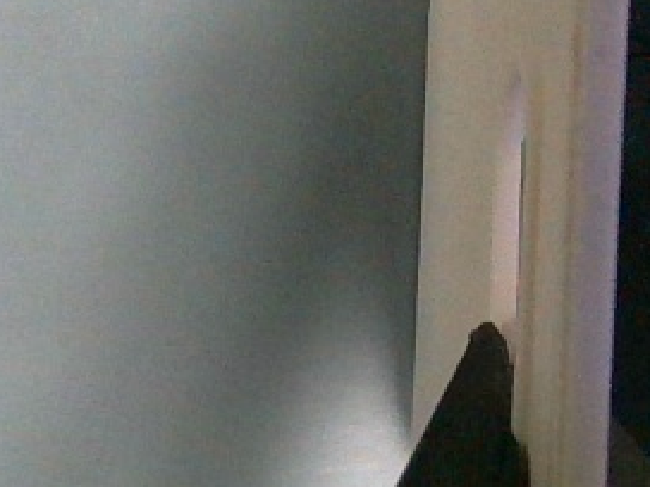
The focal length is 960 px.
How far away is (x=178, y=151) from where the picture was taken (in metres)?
0.26

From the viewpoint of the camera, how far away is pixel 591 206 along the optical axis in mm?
64

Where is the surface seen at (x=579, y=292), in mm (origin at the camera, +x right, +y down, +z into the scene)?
(18, 3, 66)

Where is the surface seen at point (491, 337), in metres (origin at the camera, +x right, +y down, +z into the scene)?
(0.016, 0.009, 0.094)

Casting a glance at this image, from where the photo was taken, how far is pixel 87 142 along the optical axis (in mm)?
265

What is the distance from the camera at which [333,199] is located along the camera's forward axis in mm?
263

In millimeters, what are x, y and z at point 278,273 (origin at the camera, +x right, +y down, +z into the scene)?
(-12, 8, 263)

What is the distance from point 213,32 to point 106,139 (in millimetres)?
42

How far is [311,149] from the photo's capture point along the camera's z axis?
0.864ft

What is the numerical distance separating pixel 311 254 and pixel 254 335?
0.03m

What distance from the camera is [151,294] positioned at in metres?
0.26

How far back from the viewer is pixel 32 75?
26.6cm

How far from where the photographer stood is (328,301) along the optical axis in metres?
0.26

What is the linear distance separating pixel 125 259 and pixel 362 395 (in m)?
0.07

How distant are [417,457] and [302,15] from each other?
20.4 cm

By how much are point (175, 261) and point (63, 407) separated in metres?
0.05

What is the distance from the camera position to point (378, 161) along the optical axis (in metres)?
0.26

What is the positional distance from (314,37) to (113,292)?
8.9 cm
